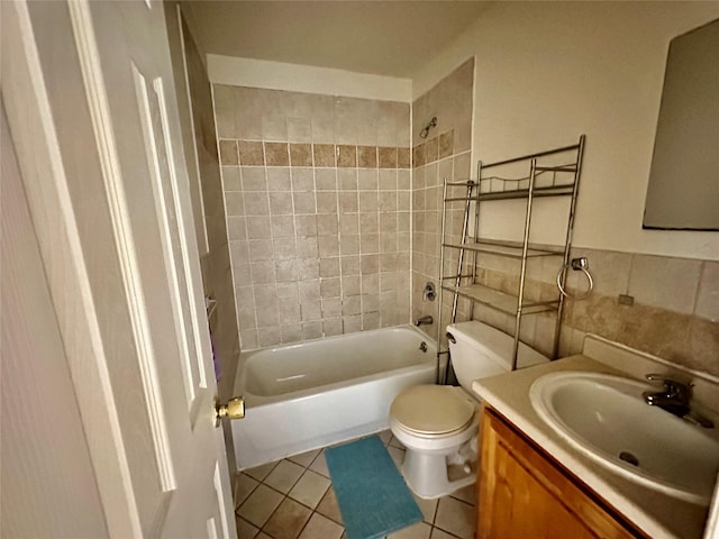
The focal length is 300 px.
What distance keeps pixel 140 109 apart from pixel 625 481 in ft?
3.72

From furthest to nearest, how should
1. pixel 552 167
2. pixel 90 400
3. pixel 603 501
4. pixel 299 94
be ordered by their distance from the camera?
pixel 299 94 > pixel 552 167 > pixel 603 501 > pixel 90 400

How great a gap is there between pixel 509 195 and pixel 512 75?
1.90 ft

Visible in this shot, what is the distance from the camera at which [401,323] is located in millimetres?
2666

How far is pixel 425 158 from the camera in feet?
7.35

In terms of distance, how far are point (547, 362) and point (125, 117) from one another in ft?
4.74

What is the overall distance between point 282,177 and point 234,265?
72 cm

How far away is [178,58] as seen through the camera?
3.92 feet

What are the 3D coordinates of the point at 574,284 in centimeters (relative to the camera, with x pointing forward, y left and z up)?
(120, -86, -6)

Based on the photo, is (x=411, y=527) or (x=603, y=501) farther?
(x=411, y=527)

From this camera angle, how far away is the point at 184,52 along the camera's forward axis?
1.29 m

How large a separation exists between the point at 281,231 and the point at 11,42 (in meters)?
2.04

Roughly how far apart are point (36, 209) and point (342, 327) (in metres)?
2.34

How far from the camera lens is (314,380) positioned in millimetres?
2355

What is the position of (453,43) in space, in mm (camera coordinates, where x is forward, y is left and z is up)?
(1796, -558, 1347)

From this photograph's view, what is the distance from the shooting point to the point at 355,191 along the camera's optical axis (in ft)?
7.70

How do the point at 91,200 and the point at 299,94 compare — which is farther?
the point at 299,94

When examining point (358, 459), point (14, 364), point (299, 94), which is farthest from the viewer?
point (299, 94)

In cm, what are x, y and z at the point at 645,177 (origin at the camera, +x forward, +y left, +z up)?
(96, -91, 29)

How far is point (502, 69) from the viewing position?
147cm

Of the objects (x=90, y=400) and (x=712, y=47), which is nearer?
(x=90, y=400)

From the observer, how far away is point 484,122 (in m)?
1.62

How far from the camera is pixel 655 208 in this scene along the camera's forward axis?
0.93 meters
